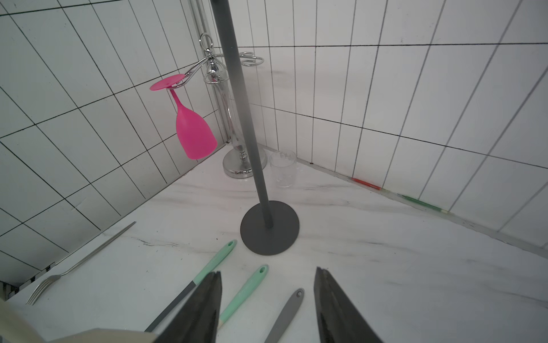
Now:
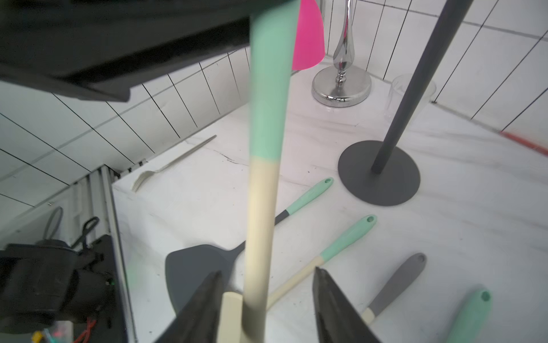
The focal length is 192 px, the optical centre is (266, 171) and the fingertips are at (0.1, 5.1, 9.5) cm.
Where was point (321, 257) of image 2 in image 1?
[221, 318]
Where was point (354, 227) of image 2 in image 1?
[250, 280]
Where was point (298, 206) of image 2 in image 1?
[204, 274]
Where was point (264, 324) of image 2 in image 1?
out of view
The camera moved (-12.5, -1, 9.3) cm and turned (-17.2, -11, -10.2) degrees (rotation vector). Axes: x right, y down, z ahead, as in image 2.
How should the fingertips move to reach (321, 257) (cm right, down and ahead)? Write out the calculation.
Same point in image 1: (221, 318)
Lens distortion: small
With the camera's turn undone = (221, 318) rotated by (17.2, 11, 10.2) degrees = (246, 234)
Parallax in x = 246 - 321 = -75 px
Pixels from centre = 246 - 266 = -20 px
Depth = (focal length * move right - pixels from centre * move ahead) / parallax = (192 * (-12.5) - (-20) * 9.3) / (-75) = (-2400 - (-186)) / (-75) = -2214 / (-75) = 29.5 cm
Right of the camera: about 8.6 cm
Down from the camera: about 12.3 cm
Offset = (right, down, depth) - fingertips = (8.6, 12.3, 29.5) - (0.1, 5.1, 9.5) = (8.5, 7.2, 20.0) cm
If I closed now, would that point be between the fingertips? no
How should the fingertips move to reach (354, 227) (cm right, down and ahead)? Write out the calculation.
Same point in image 1: (250, 280)
Lens distortion: small
With the camera's turn undone = (250, 280) rotated by (17.2, 11, 10.2) degrees = (275, 212)
Parallax in x = 275 - 354 = -79 px
Pixels from centre = 275 - 266 = 9 px
Depth = (focal length * move right - pixels from centre * move ahead) / parallax = (192 * (-12.5) - 9 * 9.3) / (-79) = (-2400 - 83.7) / (-79) = -2483.7 / (-79) = 31.4 cm
Right of the camera: about 14.6 cm
Down from the camera: about 8.5 cm
Offset = (right, down, depth) - fingertips = (14.6, 8.5, 31.4) - (0.1, 5.1, 9.5) = (14.5, 3.4, 21.9) cm
If I closed now, would that point be between the fingertips? no
